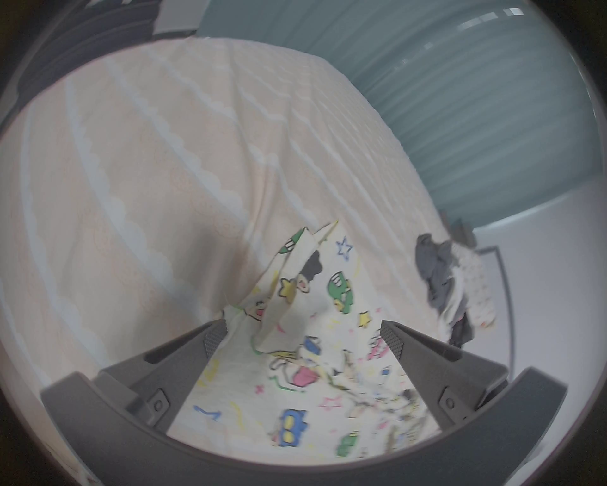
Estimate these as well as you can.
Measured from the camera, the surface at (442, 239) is 854 mm away.
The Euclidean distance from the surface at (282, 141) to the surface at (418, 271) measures 456 mm.
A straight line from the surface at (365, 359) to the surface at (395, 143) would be 991 mm long.
